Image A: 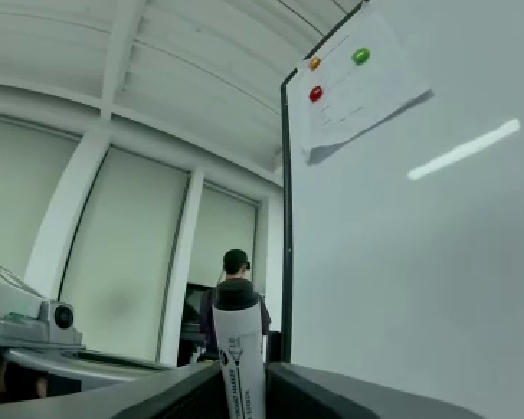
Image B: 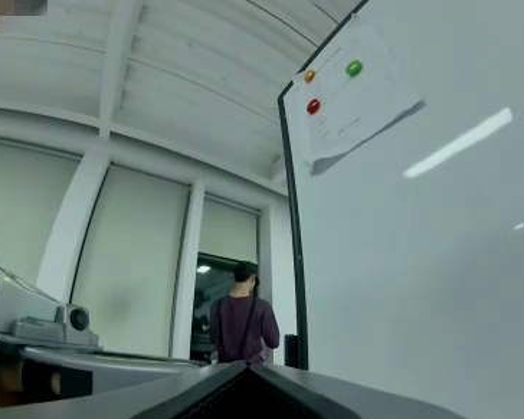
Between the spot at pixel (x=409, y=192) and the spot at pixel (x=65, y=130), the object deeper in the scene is the spot at pixel (x=65, y=130).
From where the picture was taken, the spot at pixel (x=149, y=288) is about 52.3 inches away.
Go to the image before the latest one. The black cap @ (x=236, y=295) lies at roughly 3.4 inches from the camera.
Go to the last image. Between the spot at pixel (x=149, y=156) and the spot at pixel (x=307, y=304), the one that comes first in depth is the spot at pixel (x=307, y=304).
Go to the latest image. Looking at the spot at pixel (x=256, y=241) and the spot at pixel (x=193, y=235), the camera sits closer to the spot at pixel (x=193, y=235).
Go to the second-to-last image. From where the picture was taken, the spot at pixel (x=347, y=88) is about 8.5 inches away.
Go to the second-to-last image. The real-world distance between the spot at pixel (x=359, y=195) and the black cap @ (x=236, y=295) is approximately 5.1 inches.
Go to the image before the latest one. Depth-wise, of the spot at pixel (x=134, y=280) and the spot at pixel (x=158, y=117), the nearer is the spot at pixel (x=134, y=280).
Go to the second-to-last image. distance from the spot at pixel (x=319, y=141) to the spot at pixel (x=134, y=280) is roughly 59.2 inches
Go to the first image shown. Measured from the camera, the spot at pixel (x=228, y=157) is 74.7 inches away.
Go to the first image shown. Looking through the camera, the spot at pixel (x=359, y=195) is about 6.6 inches away.
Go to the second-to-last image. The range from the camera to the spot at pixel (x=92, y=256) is 46.4 inches.
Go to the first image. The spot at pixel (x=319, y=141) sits 9.1 inches from the camera.
